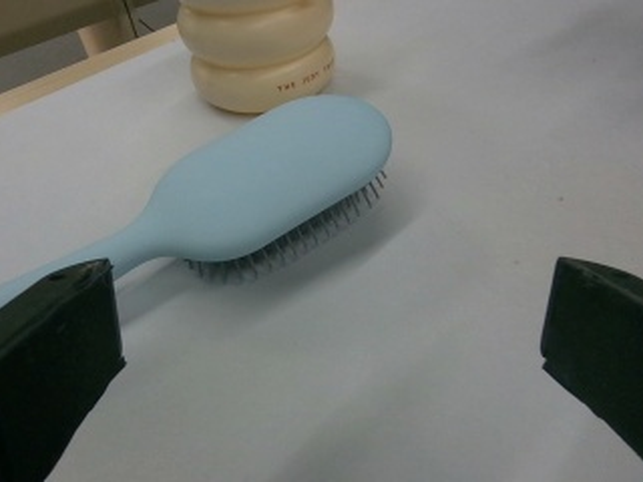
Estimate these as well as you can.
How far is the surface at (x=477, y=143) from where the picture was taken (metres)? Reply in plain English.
Seen from the camera, the surface at (x=477, y=143) lies at a depth of 0.266 metres.

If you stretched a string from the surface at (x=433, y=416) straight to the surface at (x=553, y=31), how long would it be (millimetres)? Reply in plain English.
Measured point to point, the surface at (x=433, y=416) and the surface at (x=553, y=31) are 348 millimetres apart.

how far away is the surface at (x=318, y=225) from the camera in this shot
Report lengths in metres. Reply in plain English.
The surface at (x=318, y=225) has a depth from the camera of 0.224 metres.

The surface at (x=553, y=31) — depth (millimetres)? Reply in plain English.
The surface at (x=553, y=31) is at a depth of 366 millimetres.

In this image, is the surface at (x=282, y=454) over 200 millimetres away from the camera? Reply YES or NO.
NO

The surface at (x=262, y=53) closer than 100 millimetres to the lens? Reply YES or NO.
NO

